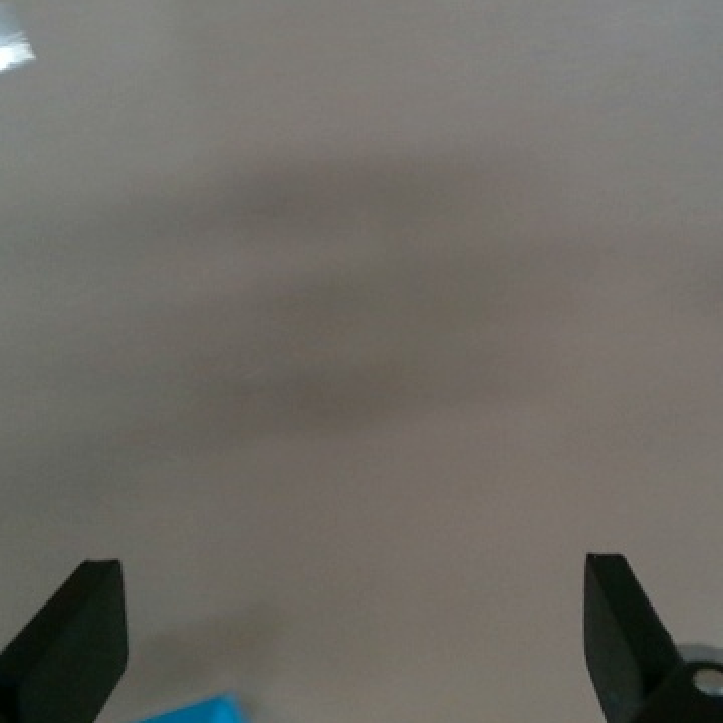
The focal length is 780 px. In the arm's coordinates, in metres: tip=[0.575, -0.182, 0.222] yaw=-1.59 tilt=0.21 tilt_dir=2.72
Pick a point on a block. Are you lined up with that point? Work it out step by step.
Block: pixel (225, 721)
Spot straight below the gripper: (424, 275)
Error right in the image ≈ -0.119 m
Error up in the image ≈ -0.264 m
Image right, in the arm's axes = (cos(yaw), sin(yaw)) = (cos(-1.59), sin(-1.59)) = (-0.019, -1.000)
Image up, in the arm's axes = (-sin(yaw), cos(yaw)) = (1.000, -0.019)
Move = error right * image right + error up * image up = -0.119 * (-0.019, -1.000) + (-0.264) * (1.000, -0.019) = (-0.262, 0.124) m
Goal = tip + move = (0.575, -0.182) + (-0.262, 0.124) = (0.313, -0.058) m
Length of the move = sqrt((-0.262)^2 + 0.124^2) = 0.290 m
Lined up (within 0.02 m)? 0.290 >= 0.02, so no
